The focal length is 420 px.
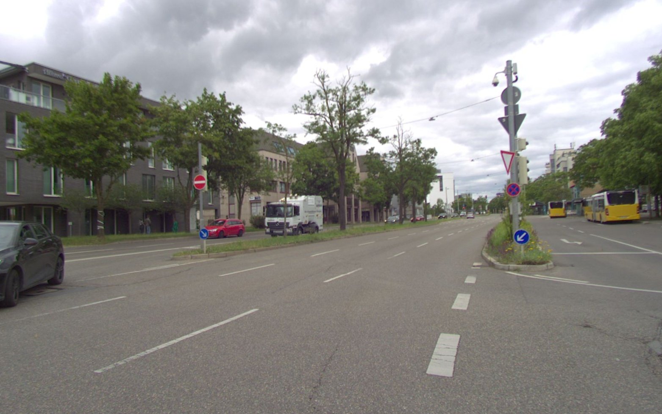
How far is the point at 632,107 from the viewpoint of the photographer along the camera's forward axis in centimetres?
4109

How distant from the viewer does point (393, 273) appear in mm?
11193

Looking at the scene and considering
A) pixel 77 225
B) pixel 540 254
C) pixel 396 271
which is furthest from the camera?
pixel 77 225

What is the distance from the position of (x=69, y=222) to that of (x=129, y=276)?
26.6 m

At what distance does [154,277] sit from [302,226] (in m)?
20.6

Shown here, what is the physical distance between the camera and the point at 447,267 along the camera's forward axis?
42.1ft

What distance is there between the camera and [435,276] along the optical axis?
10790mm

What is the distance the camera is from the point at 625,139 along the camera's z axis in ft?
140

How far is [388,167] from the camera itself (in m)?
51.8

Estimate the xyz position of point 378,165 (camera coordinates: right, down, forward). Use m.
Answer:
(5.31, -4.54, 48.35)

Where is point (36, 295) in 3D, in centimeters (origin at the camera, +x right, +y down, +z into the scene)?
(-559, 162, 776)

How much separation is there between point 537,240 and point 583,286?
10.8 feet

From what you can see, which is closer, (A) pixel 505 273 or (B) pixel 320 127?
(A) pixel 505 273

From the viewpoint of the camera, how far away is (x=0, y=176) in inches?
1203

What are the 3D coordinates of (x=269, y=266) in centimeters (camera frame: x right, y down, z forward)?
(-189, 176, 1287)

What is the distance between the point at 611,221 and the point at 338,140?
28.1 meters

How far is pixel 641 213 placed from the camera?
39.2m

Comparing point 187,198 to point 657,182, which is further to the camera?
point 657,182

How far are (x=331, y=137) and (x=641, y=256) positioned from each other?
18.5m

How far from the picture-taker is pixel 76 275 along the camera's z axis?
10716mm

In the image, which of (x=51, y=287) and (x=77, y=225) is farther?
(x=77, y=225)

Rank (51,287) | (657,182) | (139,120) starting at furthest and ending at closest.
(657,182) → (139,120) → (51,287)

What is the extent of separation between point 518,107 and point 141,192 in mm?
31657
